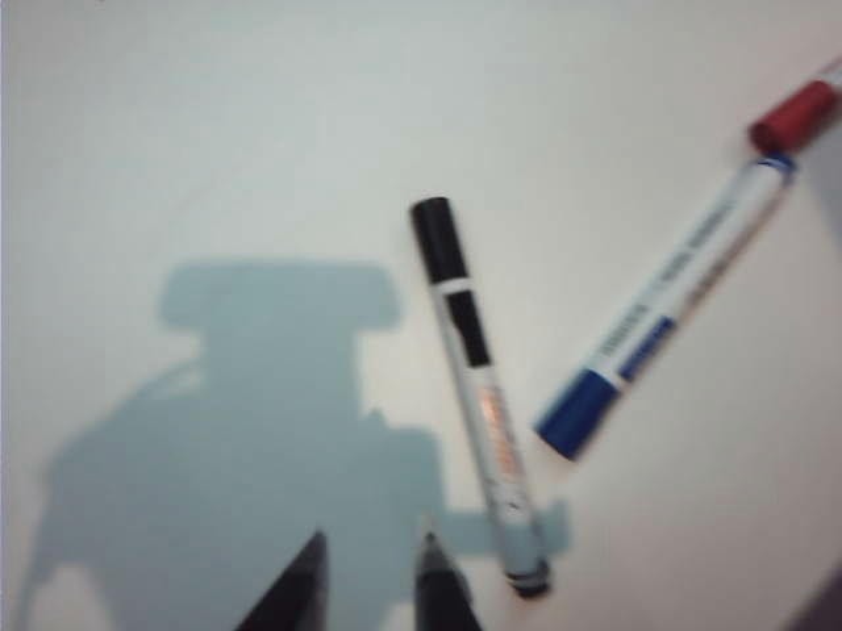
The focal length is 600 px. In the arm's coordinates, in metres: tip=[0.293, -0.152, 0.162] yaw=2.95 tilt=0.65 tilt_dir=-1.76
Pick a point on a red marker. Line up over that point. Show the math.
Red marker: pixel (791, 124)
Spot straight below the gripper: (405, 469)
Error right in the image ~ 0.146 m
Error up in the image ~ 0.134 m
Image right, in the arm's axes = (cos(yaw), sin(yaw)) = (cos(2.95), sin(2.95)) = (-0.982, 0.190)
Image up, in the arm's axes = (-sin(yaw), cos(yaw)) = (-0.190, -0.982)
Move = error right * image right + error up * image up = 0.146 * (-0.982, 0.190) + 0.134 * (-0.190, -0.982) = (-0.169, -0.104) m
Target = tip + move = (0.293, -0.152) + (-0.169, -0.104) = (0.124, -0.256) m
Distance to move = sqrt((-0.169)**2 + (-0.104)**2) = 0.198 m
Lined up already (within 0.02 m)? 0.198 >= 0.02, so no
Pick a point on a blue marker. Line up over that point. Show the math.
Blue marker: pixel (705, 253)
Spot straight below the gripper: (405, 469)
Error right in the image ~ 0.110 m
Error up in the image ~ 0.083 m
Image right, in the arm's axes = (cos(yaw), sin(yaw)) = (cos(2.95), sin(2.95)) = (-0.982, 0.190)
Image up, in the arm's axes = (-sin(yaw), cos(yaw)) = (-0.190, -0.982)
Move = error right * image right + error up * image up = 0.110 * (-0.982, 0.190) + 0.083 * (-0.190, -0.982) = (-0.124, -0.061) m
Target = tip + move = (0.293, -0.152) + (-0.124, -0.061) = (0.169, -0.213) m
Distance to move = sqrt((-0.124)**2 + (-0.061)**2) = 0.138 m
Lined up already (within 0.02 m)? 0.138 >= 0.02, so no
